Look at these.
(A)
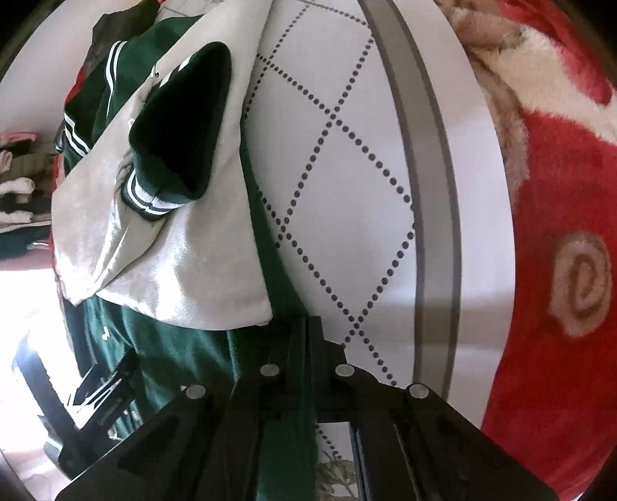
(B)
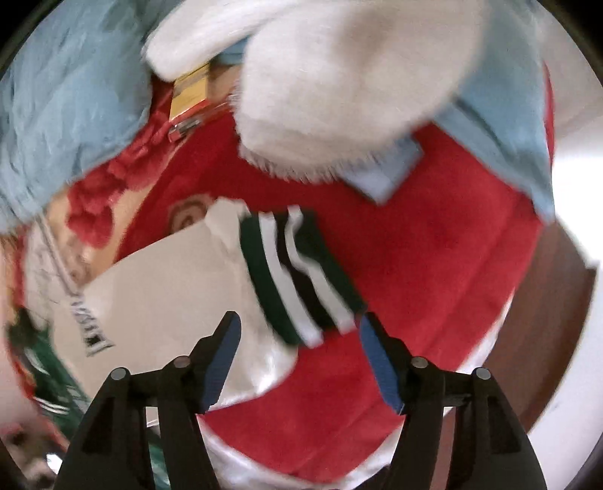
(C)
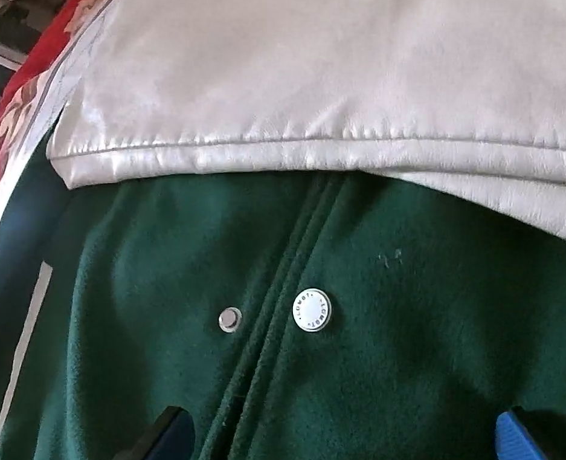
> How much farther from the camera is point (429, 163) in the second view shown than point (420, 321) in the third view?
0.049 metres
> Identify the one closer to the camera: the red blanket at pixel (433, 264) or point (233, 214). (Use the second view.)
the red blanket at pixel (433, 264)
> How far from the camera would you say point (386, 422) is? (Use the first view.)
0.047 metres
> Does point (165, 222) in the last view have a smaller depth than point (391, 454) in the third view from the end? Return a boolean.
false
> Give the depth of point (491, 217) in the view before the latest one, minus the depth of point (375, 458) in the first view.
0.105 metres
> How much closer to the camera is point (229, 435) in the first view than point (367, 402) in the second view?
0.114 metres
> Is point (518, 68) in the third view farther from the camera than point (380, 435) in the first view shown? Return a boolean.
true
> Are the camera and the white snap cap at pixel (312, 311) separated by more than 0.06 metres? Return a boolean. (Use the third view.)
true
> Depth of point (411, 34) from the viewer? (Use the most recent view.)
0.134 metres
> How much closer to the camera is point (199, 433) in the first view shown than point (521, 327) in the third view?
0.046 metres
